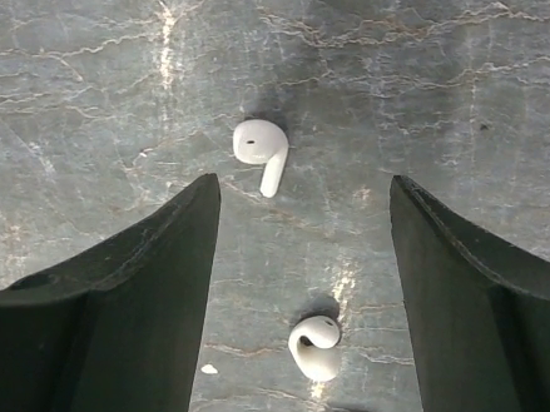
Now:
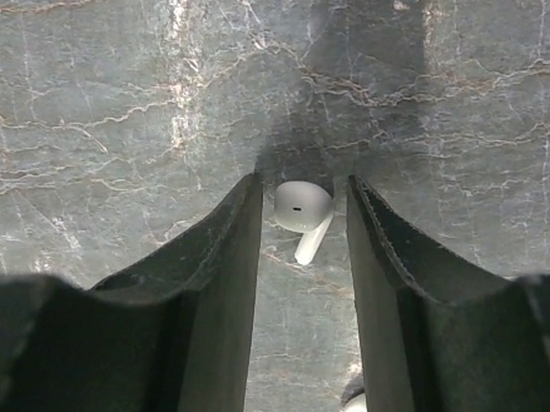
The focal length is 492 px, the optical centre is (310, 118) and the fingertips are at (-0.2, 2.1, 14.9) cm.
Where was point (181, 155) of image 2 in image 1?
[149, 87]
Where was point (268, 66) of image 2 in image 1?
[230, 6]
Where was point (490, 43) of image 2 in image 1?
out of view
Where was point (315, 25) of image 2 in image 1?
out of view
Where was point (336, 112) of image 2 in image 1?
[289, 51]
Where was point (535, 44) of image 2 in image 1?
out of view
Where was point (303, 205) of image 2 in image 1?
[258, 138]
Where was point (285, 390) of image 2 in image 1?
[238, 314]
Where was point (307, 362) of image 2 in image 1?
[259, 287]
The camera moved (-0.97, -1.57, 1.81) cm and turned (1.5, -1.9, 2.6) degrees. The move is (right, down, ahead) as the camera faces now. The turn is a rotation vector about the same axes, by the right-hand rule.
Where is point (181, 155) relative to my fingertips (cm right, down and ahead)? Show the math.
In image 1: (149, 87)
Lens distortion: small
With the camera's turn undone = (149, 87) rotated by (-1.5, 1.9, -2.6) degrees = (166, 107)
Disparity in y = 107 - 155 = -48 px
Pixels from centre = 107 - 118 = -11 px
Depth = (focal length * move down - pixels from centre * move ahead) / disparity = (492 * (-1.57) - (-11) * 1.81) / (-48) = (-772.44 - (-19.91)) / (-48) = -752.53 / (-48) = 15.7 cm
Right of the camera = (x - centre x) * depth / focal length = (181 - 310) * 15.7 / 492 = -4.1 cm
Down from the camera = (y - centre y) * depth / focal length = (155 - 118) * 15.7 / 492 = 1.2 cm
Offset = (right, down, depth) - fingertips = (-4.1, 1.2, 15.7) - (-0.2, 2.1, 14.9) = (-3.9, -0.9, 0.8) cm
If I closed now, would that point be between the fingertips? maybe
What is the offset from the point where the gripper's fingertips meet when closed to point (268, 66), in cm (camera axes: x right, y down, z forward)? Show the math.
In image 1: (230, 6)
Lens distortion: small
With the camera's turn undone = (230, 6) rotated by (-1.5, 1.9, -2.6) degrees = (242, 23)
Disparity in y = 23 - 66 = -43 px
Pixels from centre = 23 - 118 = -95 px
Depth = (focal length * move down - pixels from centre * move ahead) / disparity = (492 * (-1.57) - (-95) * 1.81) / (-43) = (-772.44 - (-171.95)) / (-43) = -600.49 / (-43) = 14.0 cm
Right of the camera = (x - centre x) * depth / focal length = (268 - 310) * 14.0 / 492 = -1.2 cm
Down from the camera = (y - centre y) * depth / focal length = (66 - 118) * 14.0 / 492 = -1.5 cm
Offset = (right, down, depth) - fingertips = (-1.2, -1.5, 14.0) - (-0.2, 2.1, 14.9) = (-1.0, -3.6, -0.9) cm
If I closed now, would that point be between the fingertips? no
